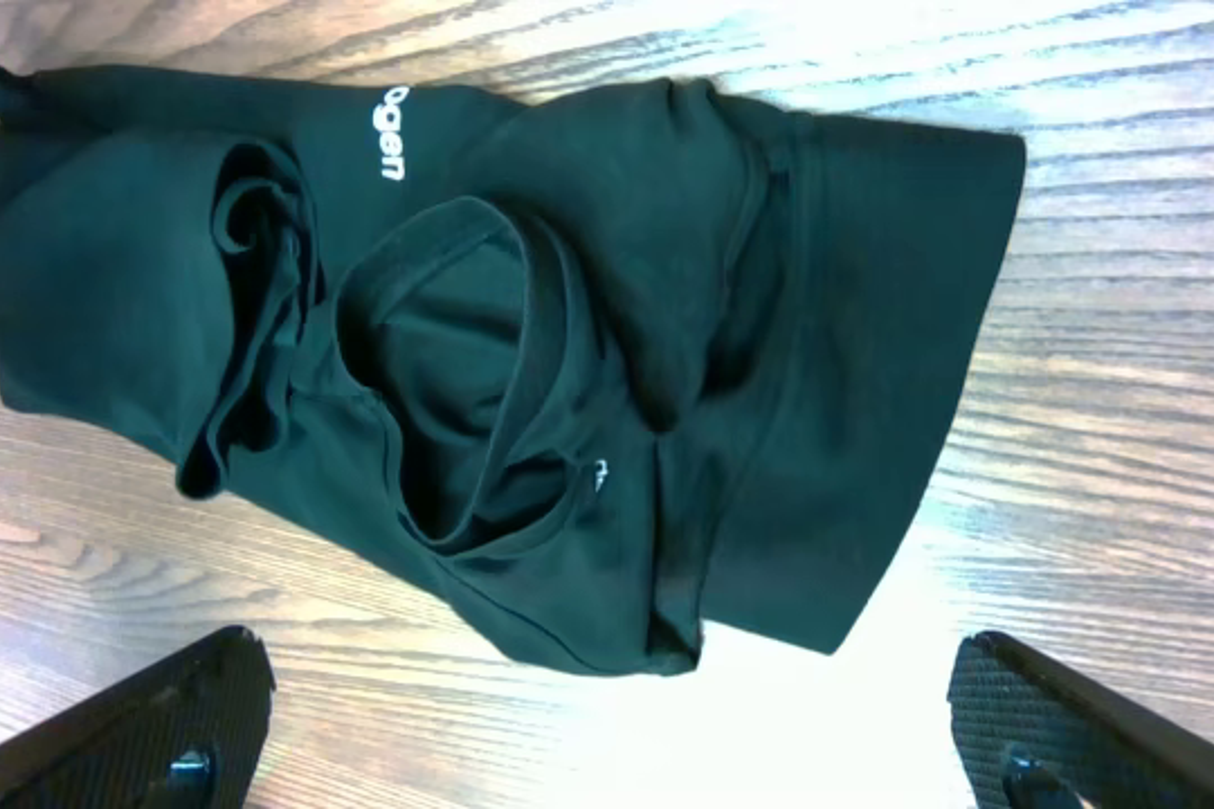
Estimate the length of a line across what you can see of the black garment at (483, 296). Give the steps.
Real size ≈ 20.4 cm
Edge pixels: (475, 625), (488, 95)
Size in pixels = √((488 − 475)² + (625 − 95)²) = 530 px
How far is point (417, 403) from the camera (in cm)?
26.2
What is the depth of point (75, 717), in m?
0.067
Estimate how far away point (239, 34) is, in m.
0.281
